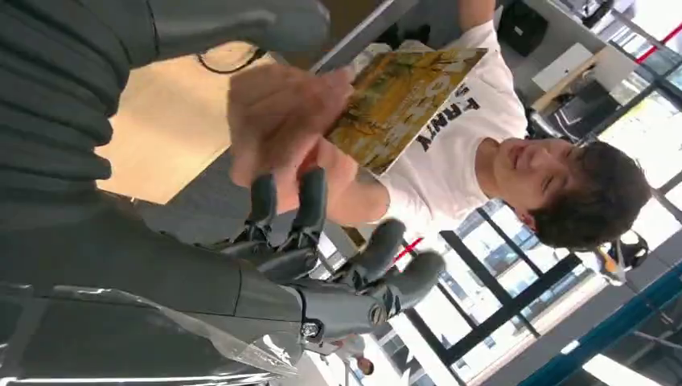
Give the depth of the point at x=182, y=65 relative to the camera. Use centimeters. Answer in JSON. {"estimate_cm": 41.5}
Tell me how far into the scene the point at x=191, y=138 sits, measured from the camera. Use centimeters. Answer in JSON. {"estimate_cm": 51.8}
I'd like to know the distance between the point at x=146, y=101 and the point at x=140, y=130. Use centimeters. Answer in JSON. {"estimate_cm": 4.6}
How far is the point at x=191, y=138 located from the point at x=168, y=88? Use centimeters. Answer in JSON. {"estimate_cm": 10.2}
